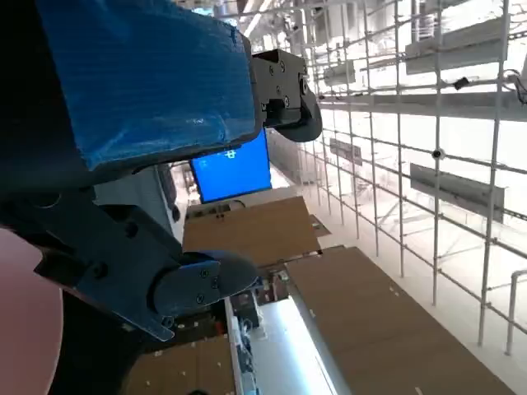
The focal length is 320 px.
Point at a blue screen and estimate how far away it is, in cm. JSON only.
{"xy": [232, 174], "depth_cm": 138.8}
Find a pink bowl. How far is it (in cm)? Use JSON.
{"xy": [25, 329], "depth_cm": 28.6}
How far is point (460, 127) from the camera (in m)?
2.514
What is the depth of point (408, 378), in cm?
199.7
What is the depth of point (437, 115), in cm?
263.4
